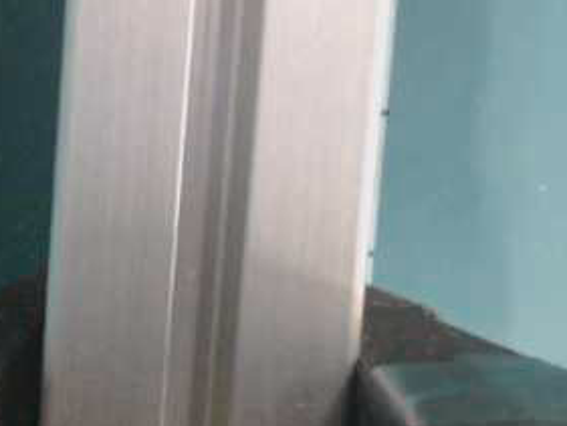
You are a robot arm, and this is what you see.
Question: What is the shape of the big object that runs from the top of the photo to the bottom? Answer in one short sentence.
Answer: It is a long, straight bar with grooves running along its length.

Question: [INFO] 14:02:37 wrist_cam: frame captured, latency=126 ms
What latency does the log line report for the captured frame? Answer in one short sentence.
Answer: The reported latency is 126 ms.

Question: Which object, the spot at pixel (x=440, y=99) or the spot at pixel (x=160, y=382), has more distance to the camera? Tell me briefly.
Answer: The spot at pixel (x=440, y=99) is further.

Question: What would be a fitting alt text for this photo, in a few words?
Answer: Close-up of silvery profile against blue-green

Question: What's the range from the camera to the spot at pixel (x=63, y=386)? Tell me briefly.
Answer: It's about 114 mm away.

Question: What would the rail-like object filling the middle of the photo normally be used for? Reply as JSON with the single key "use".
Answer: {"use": "building frames or guiding sliding parts"}

Question: Work out how far the rail at (x=224, y=221) is from the camera's viewpoint. Tell me briefly.
Answer: Roughly 115 mm.

